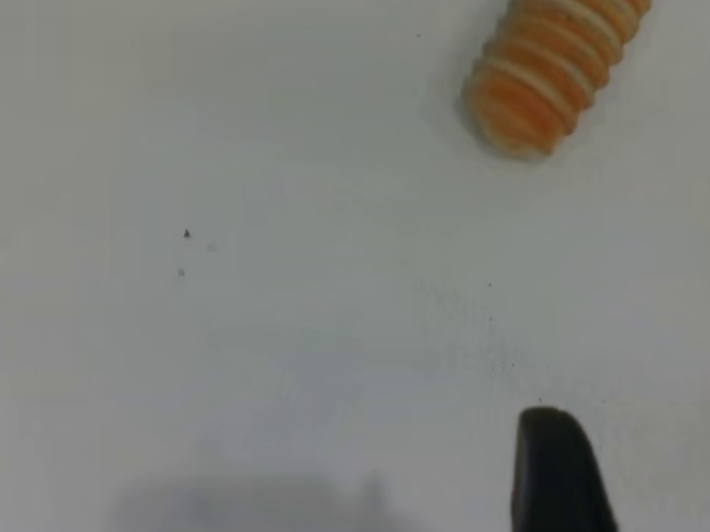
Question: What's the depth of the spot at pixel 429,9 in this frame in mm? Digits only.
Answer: 511

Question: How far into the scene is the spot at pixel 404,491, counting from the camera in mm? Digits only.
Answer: 443

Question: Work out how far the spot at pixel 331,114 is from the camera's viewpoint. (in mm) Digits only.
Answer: 492

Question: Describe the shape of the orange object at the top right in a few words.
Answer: Ridged cylinder with a rounded end

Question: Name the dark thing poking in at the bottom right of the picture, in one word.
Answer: Gripper

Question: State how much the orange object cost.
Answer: Can't tell from the photo

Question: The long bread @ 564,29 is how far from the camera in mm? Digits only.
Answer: 467

